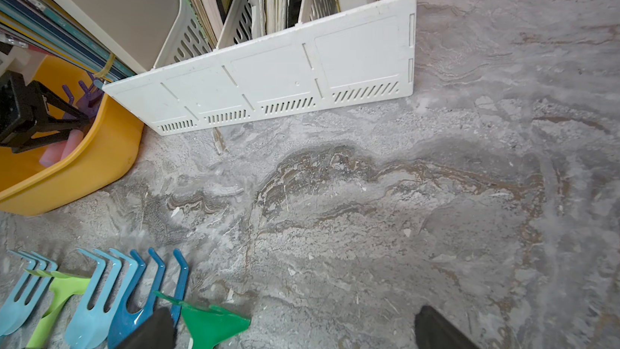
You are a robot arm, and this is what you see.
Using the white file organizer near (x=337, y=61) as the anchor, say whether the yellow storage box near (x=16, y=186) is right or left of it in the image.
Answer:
left
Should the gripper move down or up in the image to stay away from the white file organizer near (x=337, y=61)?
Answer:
down
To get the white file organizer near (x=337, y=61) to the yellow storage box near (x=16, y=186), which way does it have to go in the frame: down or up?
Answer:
down
